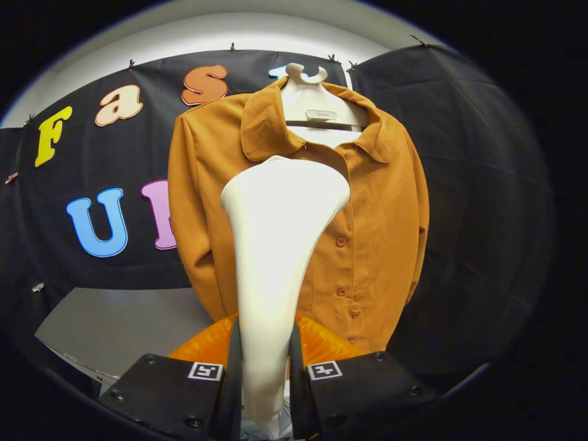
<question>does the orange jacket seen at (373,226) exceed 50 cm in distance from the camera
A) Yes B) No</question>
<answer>B</answer>
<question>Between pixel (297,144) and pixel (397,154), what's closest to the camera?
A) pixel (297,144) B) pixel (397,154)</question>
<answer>A</answer>
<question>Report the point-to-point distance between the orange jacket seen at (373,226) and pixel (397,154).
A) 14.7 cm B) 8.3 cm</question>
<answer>A</answer>
